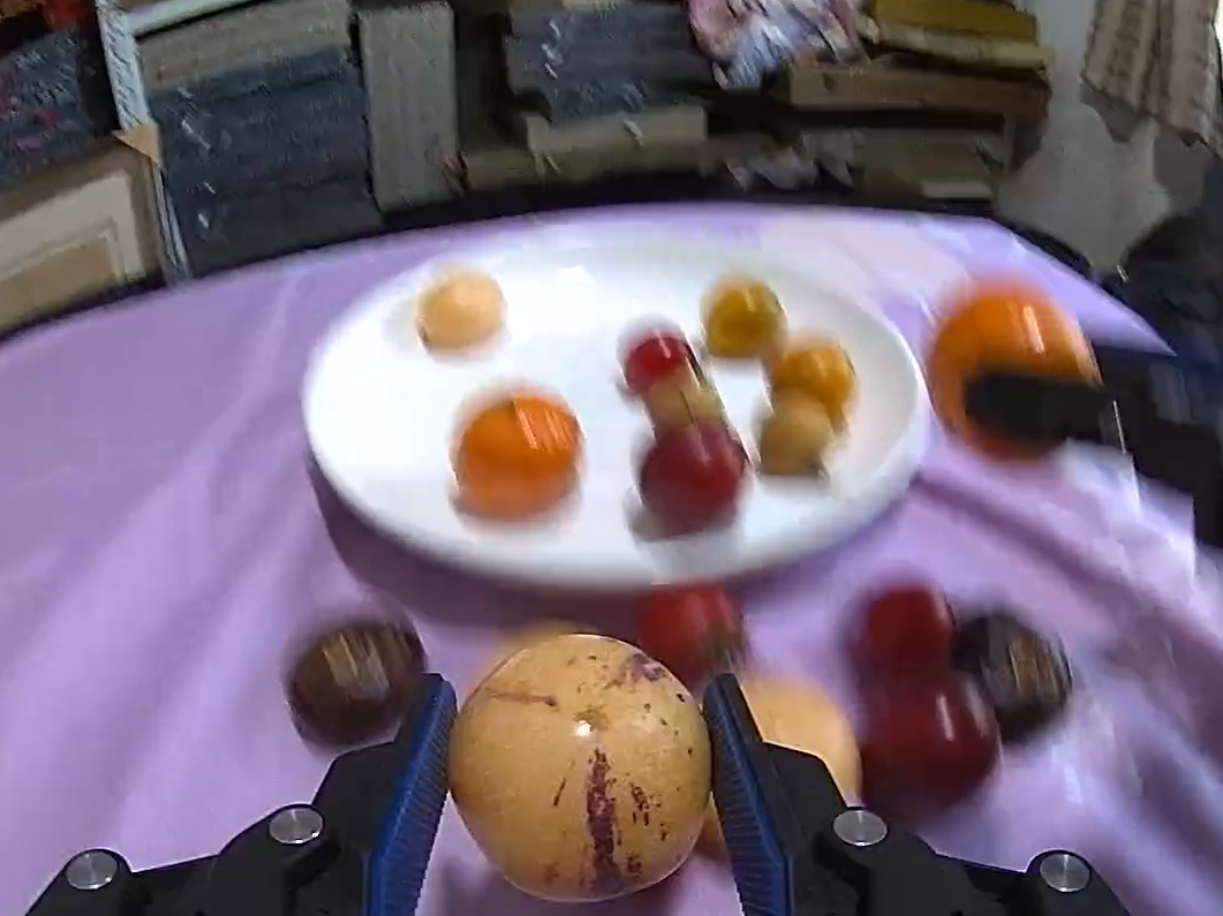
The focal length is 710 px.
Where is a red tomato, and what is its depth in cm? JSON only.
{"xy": [689, 629], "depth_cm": 18.7}
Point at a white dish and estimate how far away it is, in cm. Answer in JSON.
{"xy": [389, 406], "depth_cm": 29.7}
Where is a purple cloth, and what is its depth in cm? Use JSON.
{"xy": [61, 608], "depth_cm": 23.0}
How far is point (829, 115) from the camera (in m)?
1.18
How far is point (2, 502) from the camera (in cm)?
28.8
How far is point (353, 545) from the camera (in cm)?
24.9
